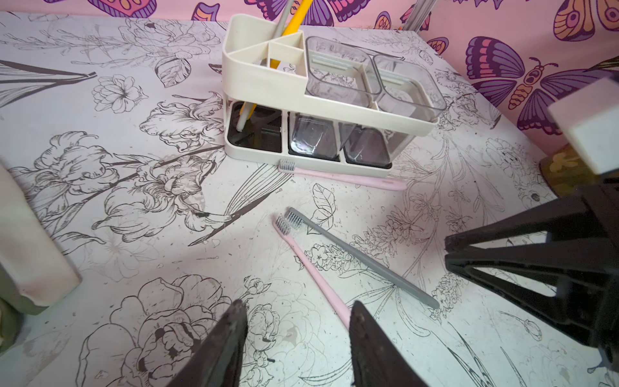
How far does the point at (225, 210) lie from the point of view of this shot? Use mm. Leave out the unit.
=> 223
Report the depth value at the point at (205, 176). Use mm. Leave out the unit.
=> 237
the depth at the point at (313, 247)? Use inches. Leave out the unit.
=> 9.0
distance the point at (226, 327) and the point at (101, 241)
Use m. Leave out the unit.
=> 0.176
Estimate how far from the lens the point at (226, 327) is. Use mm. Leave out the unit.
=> 76
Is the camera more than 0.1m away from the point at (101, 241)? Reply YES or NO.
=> YES
